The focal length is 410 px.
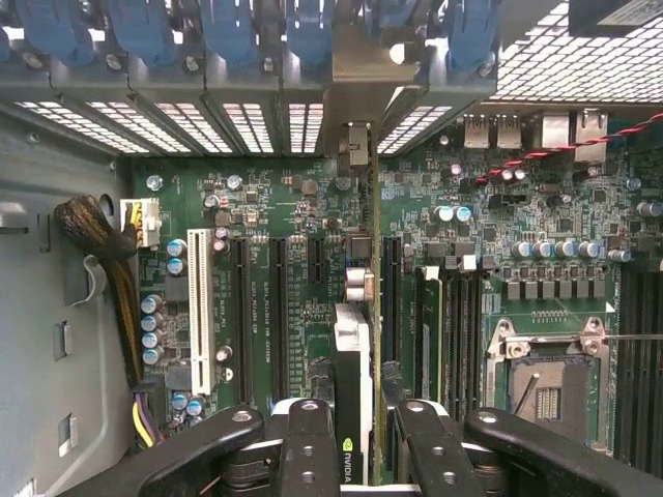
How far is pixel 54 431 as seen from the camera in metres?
0.153

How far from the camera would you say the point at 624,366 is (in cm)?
23.9

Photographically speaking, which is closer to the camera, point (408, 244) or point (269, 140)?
point (269, 140)

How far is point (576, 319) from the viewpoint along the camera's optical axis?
9.31 inches

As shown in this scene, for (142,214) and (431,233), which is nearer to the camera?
(142,214)

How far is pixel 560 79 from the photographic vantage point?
16.1 centimetres

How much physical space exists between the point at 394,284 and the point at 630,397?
16.2 cm

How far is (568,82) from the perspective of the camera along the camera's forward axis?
0.166m

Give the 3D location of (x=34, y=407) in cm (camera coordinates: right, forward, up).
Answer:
(-10.4, 14.2, -5.4)

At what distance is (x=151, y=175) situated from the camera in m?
0.213

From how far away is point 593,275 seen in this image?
236mm

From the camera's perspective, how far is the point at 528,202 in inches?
9.01

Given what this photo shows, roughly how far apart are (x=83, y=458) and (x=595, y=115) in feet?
0.936

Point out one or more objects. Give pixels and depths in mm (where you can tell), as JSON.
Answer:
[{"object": "CPU socket", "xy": [549, 388], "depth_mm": 236}, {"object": "green motherboard", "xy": [281, 198], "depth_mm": 220}, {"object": "gpu", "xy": [352, 347]}]

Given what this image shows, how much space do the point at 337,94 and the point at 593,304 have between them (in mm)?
208

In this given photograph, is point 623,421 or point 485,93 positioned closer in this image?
point 485,93

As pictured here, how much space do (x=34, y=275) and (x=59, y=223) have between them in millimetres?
20

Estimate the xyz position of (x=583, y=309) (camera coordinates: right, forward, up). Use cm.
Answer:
(14.8, 23.7, -3.3)
